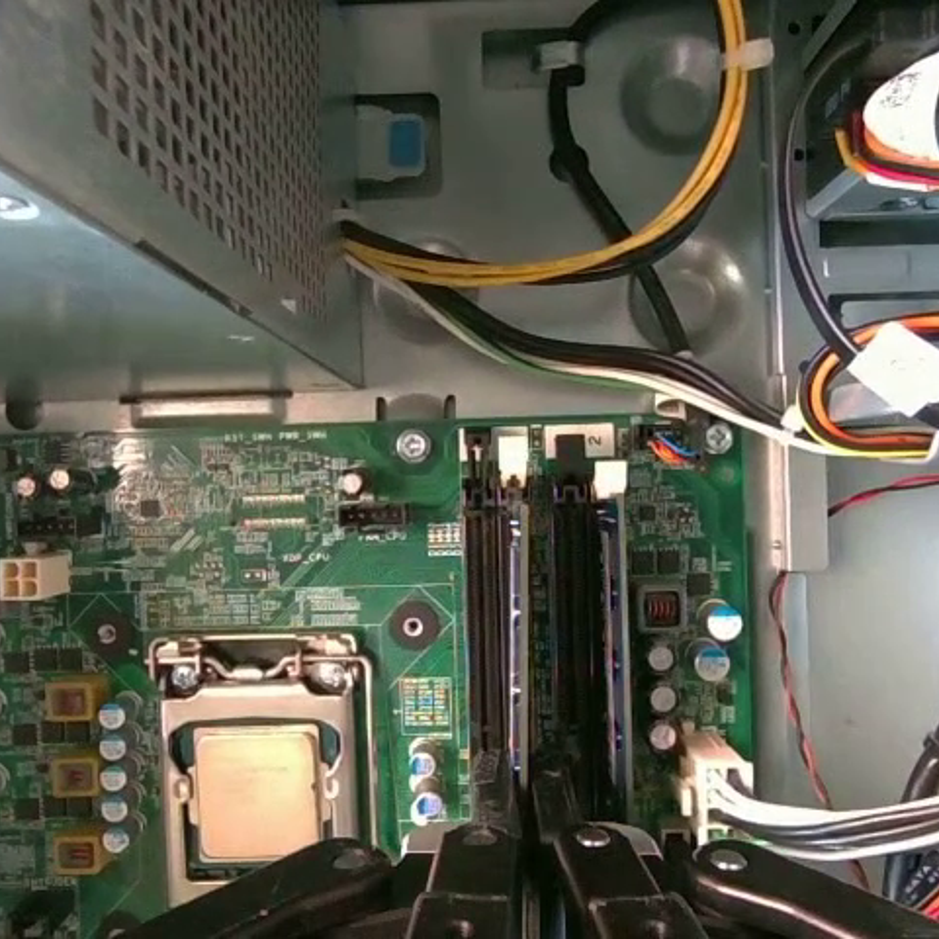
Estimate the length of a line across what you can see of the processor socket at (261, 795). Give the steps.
Physical size: about 3.1 cm
Endpoints: (192, 795), (323, 795)
Size in pixels = 323 - 192 = 131 px
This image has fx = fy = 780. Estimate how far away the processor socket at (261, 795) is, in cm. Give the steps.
Depth = focal length * physical size / size in pixels = 780 * 3.1 / 131 = 18.5 cm
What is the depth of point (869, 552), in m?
0.197
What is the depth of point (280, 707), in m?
0.182
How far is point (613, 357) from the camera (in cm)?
18.3
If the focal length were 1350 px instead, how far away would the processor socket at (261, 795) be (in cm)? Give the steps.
Depth = focal length * physical size / size in pixels = 1350 * 3.1 / 131 = 31.9 cm
